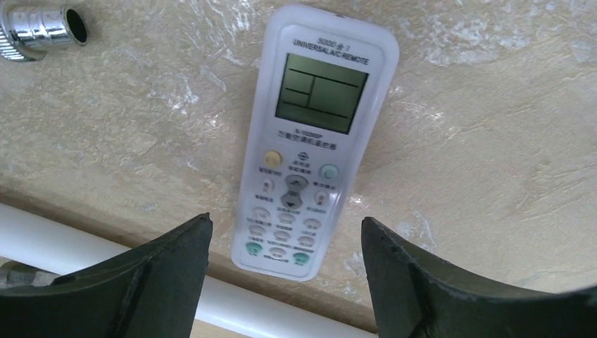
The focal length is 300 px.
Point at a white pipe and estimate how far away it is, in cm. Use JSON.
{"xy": [44, 244], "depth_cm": 16.2}
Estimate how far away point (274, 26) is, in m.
0.104
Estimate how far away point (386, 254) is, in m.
0.107
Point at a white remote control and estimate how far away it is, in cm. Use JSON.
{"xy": [330, 53], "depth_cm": 10.6}
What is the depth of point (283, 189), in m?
0.136
